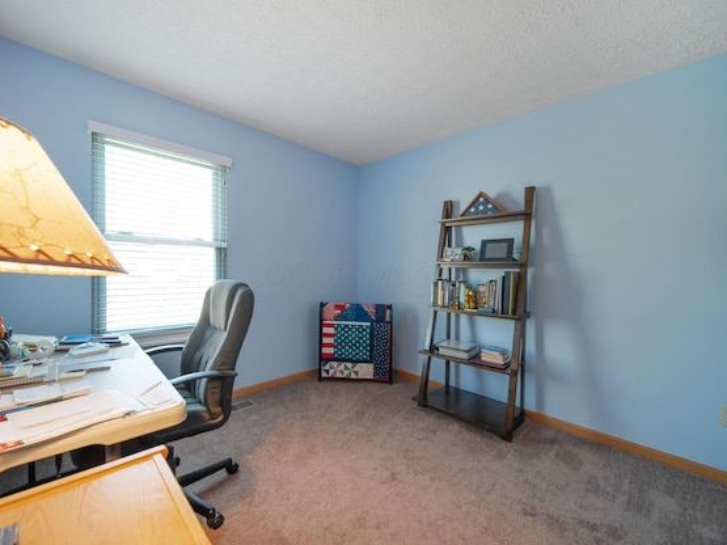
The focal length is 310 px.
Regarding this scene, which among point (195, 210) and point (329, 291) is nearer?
point (195, 210)

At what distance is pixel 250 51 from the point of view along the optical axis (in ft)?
5.89

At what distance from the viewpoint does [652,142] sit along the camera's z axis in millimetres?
2094

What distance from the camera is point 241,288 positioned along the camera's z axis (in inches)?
62.1

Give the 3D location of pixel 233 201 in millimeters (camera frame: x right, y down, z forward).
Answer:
(-1144, -624, 2669)

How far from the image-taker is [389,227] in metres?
3.49

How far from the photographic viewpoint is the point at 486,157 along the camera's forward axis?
9.11ft

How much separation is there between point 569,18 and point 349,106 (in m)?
1.40

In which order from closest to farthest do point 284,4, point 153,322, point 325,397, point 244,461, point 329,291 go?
point 284,4
point 244,461
point 153,322
point 325,397
point 329,291

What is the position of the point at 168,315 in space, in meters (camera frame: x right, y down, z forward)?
(-1.53, 0.33, 2.35)

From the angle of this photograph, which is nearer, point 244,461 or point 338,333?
point 244,461

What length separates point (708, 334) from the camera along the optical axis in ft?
6.33

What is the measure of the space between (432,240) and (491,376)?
1344mm

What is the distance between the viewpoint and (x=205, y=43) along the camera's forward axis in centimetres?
173

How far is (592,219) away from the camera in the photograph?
2289 mm

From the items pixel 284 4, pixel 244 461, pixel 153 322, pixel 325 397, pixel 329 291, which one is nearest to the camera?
pixel 284 4

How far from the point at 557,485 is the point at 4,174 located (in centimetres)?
242

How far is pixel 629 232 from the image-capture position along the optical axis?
217 cm

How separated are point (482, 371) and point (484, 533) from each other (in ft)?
4.96

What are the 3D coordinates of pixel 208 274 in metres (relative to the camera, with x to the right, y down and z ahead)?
(-1.32, 0.02, 2.58)

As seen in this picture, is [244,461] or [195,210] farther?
[195,210]

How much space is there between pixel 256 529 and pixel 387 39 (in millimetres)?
2536

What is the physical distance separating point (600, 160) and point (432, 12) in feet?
5.12
